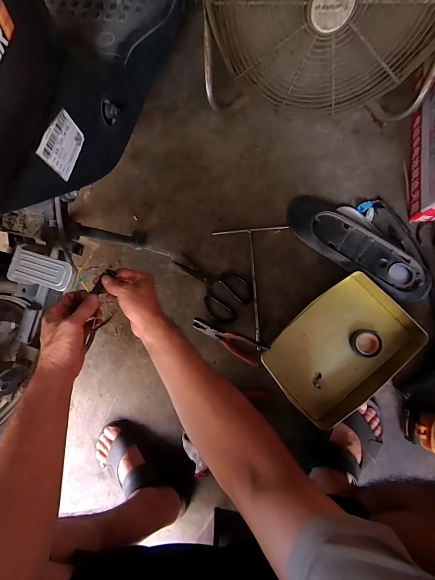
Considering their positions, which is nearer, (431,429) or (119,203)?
(431,429)

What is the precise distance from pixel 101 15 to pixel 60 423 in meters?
0.696

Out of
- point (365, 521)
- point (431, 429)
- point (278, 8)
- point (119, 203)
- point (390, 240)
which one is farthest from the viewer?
point (119, 203)

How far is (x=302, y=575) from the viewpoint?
0.658 feet

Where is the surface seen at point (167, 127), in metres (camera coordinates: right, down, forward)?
(-0.145, -0.472, 0.743)

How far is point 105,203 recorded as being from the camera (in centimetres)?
72.8

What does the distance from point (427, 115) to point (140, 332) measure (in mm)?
818

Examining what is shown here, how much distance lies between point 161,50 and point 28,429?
686 millimetres

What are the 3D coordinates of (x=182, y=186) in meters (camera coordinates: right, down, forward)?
(-0.097, -0.285, 0.701)

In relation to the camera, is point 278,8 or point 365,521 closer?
point 365,521

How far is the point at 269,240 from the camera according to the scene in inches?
26.11

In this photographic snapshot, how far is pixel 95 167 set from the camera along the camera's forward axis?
1.475ft

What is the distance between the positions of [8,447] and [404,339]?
72.4 centimetres

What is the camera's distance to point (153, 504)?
508 mm

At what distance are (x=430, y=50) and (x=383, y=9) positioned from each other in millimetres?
132

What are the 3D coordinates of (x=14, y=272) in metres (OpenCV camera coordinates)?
(-0.281, -0.024, 0.353)

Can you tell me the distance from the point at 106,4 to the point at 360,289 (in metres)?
0.797

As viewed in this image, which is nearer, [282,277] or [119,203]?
[282,277]

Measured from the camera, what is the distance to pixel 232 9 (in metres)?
0.462

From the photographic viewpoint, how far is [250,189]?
2.243 feet

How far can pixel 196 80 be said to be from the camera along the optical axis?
2.511ft

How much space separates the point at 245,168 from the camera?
696 millimetres

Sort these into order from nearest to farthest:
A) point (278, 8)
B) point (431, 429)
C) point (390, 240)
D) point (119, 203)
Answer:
point (278, 8)
point (431, 429)
point (390, 240)
point (119, 203)
